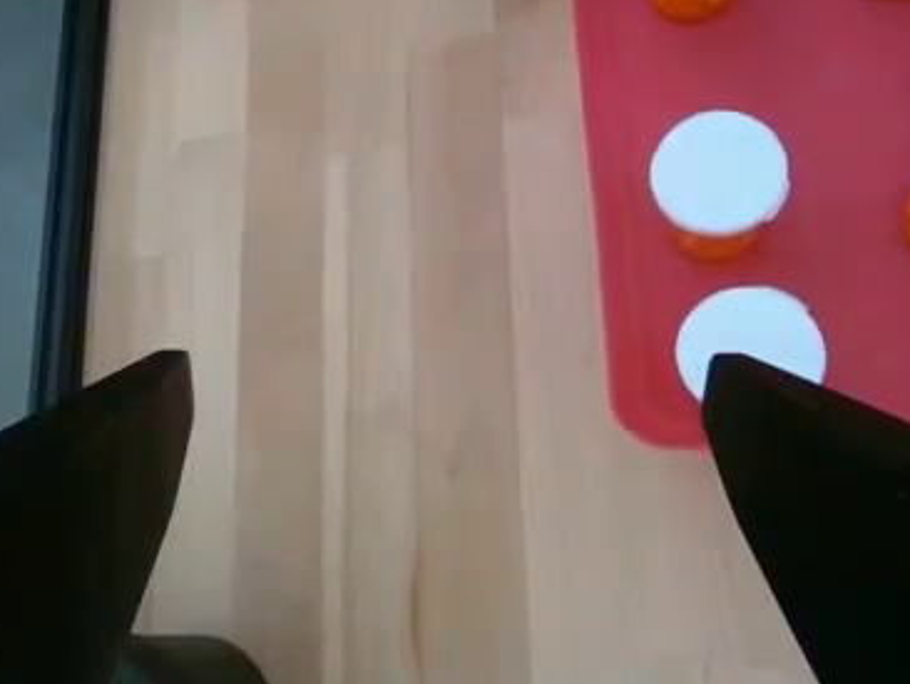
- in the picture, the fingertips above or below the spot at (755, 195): Below
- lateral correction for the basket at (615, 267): Right
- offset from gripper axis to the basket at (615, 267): Right: 107 millimeters, then down: 73 millimeters
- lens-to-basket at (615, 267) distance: 354 millimeters
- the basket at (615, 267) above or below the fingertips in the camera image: Above
